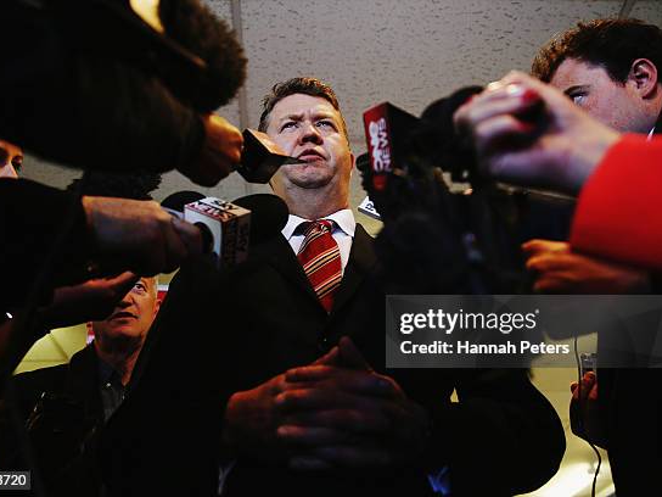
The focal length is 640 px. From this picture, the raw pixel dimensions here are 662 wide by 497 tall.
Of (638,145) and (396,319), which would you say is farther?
(396,319)

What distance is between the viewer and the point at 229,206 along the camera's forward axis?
106cm

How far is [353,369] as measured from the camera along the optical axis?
1.08 meters

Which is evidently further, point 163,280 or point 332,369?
point 163,280

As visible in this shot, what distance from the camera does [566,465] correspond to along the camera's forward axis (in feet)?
12.8

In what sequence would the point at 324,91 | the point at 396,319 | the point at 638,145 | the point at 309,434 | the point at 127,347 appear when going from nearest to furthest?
the point at 638,145
the point at 309,434
the point at 396,319
the point at 324,91
the point at 127,347

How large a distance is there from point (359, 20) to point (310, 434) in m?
1.43

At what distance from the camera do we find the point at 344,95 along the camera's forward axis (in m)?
2.34

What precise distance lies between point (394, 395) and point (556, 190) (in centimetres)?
48

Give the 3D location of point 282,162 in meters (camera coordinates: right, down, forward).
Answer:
(-0.09, -0.16, 1.18)

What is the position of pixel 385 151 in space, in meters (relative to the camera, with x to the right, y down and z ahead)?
(0.07, -0.13, 0.83)

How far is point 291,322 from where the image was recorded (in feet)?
4.18

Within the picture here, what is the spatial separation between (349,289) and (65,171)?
5.72 ft

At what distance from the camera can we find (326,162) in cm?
171

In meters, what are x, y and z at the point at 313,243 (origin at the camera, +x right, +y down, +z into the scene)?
(-0.04, -0.01, 1.48)

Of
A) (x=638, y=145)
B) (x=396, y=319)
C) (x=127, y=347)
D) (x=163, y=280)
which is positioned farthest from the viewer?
(x=163, y=280)

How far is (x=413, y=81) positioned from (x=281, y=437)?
1.59 meters

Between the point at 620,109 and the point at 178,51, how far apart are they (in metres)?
1.29

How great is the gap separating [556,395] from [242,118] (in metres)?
2.76

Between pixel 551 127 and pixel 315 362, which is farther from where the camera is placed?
pixel 315 362

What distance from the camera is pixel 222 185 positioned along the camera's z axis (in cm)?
290

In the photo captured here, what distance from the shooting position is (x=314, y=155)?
5.62ft

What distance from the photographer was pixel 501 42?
7.08ft
